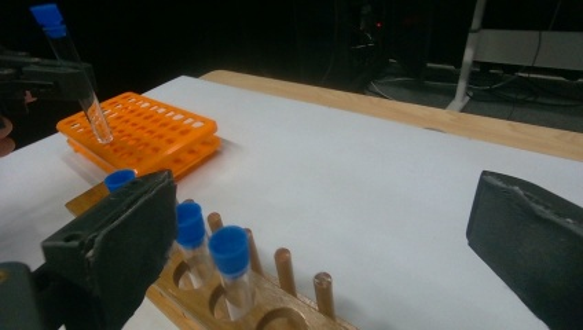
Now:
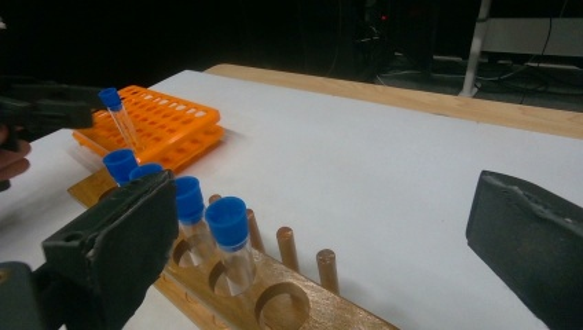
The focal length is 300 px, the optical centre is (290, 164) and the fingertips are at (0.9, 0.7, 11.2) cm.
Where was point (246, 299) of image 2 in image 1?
[246, 324]
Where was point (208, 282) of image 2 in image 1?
[208, 306]
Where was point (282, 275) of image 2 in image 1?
[281, 300]
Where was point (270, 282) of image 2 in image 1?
[269, 307]
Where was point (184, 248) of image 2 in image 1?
[184, 269]
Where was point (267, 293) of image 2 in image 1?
[266, 318]
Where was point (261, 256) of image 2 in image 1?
[260, 279]
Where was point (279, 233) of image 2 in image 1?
[277, 254]
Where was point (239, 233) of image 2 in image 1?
[240, 263]
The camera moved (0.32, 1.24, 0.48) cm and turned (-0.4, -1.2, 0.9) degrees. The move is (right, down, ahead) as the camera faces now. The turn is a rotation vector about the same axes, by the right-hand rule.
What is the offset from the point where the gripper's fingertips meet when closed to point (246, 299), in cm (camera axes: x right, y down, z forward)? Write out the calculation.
Match in image 1: (246, 324)
Lens distortion: small
Corrected for the turn = (246, 324) rotated by (0.4, 1.2, -0.9) degrees = (255, 322)
Parallax in y = 322 - 299 = 23 px
Pixels from centre = 322 - 164 = 158 px
Depth = (focal length * move down - pixels from centre * move ahead) / parallax = (300 * 1.24 - 158 * 0.48) / 23 = (372 - 75.84) / 23 = 296.16 / 23 = 12.9 cm
Right of the camera = (x - centre x) * depth / focal length = (246 - 290) * 12.9 / 300 = -1.9 cm
Down from the camera = (y - centre y) * depth / focal length = (299 - 164) * 12.9 / 300 = 5.8 cm
From the fingertips = (right, down, depth) - fingertips = (-1.9, 5.8, 12.9) - (0.9, 0.7, 11.2) = (-2.8, 5.1, 1.7) cm
Is that point where the fingertips would close? no
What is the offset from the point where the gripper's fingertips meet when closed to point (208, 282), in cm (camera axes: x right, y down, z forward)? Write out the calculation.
Match in image 1: (208, 306)
Lens distortion: small
Corrected for the turn = (208, 306) rotated by (0.4, 1.2, -0.9) degrees = (217, 304)
Parallax in y = 304 - 282 = 22 px
Pixels from centre = 304 - 164 = 140 px
Depth = (focal length * move down - pixels from centre * move ahead) / parallax = (300 * 1.24 - 140 * 0.48) / 22 = (372 - 67.2) / 22 = 304.8 / 22 = 13.9 cm
Right of the camera = (x - centre x) * depth / focal length = (208 - 290) * 13.9 / 300 = -3.8 cm
Down from the camera = (y - centre y) * depth / focal length = (282 - 164) * 13.9 / 300 = 5.5 cm
From the fingertips = (right, down, depth) - fingertips = (-3.8, 5.5, 13.9) - (0.9, 0.7, 11.2) = (-4.7, 4.8, 2.7) cm
Is that point where the fingertips would close? no
